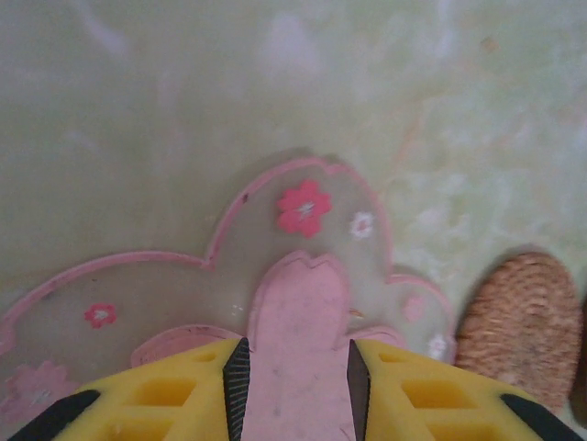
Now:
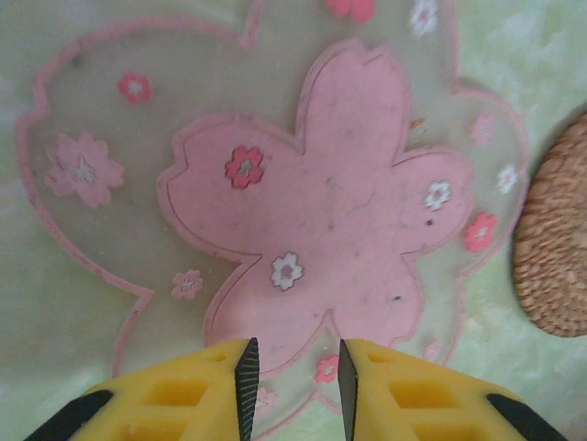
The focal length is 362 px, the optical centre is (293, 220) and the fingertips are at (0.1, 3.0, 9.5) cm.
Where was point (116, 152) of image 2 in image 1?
[75, 373]
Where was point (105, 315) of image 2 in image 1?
out of view
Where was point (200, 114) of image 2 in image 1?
[160, 331]
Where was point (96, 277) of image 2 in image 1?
out of view
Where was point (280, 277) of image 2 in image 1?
out of view
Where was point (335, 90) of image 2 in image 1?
[284, 294]
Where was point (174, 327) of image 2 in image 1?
out of view
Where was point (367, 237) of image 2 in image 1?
[311, 416]
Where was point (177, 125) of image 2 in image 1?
[137, 342]
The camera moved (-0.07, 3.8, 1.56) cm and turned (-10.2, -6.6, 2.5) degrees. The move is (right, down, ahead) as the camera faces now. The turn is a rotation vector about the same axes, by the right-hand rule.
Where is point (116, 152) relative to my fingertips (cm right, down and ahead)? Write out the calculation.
In image 1: (75, 373)
Lens distortion: small
Corrected for the turn = (75, 373) rotated by (10.2, 6.6, -2.5) degrees = (143, 303)
Disparity in y = 303 - 152 = 151 px
Pixels from centre = 303 - 220 = 83 px
Depth = (focal length * move down - pixels from centre * move ahead) / disparity = (362 * 3.8 - 83 * 1.56) / 151 = (1375.6 - 129.48) / 151 = 1246.12 / 151 = 8.3 cm
Right of the camera = (x - centre x) * depth / focal length = (116 - 293) * 8.3 / 362 = -4.1 cm
Down from the camera = (y - centre y) * depth / focal length = (152 - 220) * 8.3 / 362 = -1.6 cm
Offset = (right, down, depth) - fingertips = (-4.1, -1.6, 8.3) - (0.1, 3.0, 9.5) = (-4.2, -4.6, -1.2) cm
If I closed now, would that point be between the fingertips? no
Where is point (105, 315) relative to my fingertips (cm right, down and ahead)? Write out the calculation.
In image 1: out of view, so can't triangulate
Depth by eye ≈ 8.8 cm
Right of the camera = (x - centre x) * depth / focal length = (105 - 293) * 8.8 / 362 = -4.6 cm
Down from the camera = (y - centre y) * depth / focal length = (315 - 220) * 8.8 / 362 = 2.3 cm
Offset = (right, down, depth) - fingertips = (-4.6, 2.3, 8.8) - (0.1, 3.0, 9.5) = (-4.7, -0.7, -0.7) cm
If I closed now, would that point be between the fingertips? maybe
